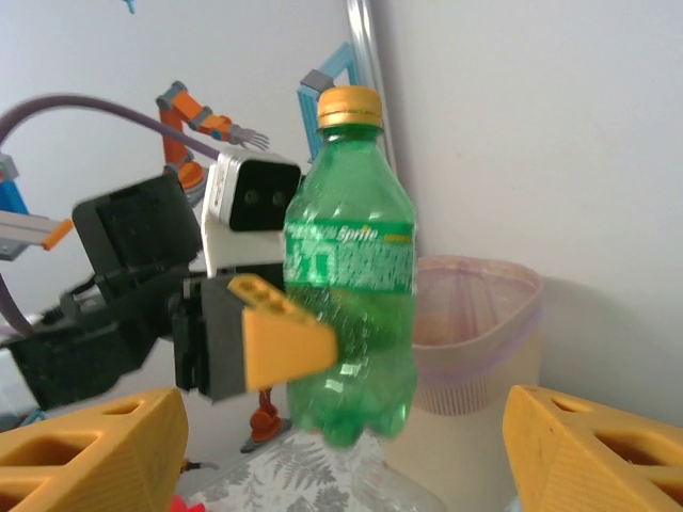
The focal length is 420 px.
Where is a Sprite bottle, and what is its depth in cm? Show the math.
Pixel: (352, 288)
Edge pixels: (350, 85), (350, 446)
Size in the image = 446 - 85 = 361 px
True size ≈ 16.3 cm
Depth = focal length × true size / size in the image = 420 × 16.3 / 361 = 19.0 cm
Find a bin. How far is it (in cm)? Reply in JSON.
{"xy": [480, 309], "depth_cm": 68.1}
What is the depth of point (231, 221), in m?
0.227
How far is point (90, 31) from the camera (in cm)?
59.1
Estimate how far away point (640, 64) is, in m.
0.520
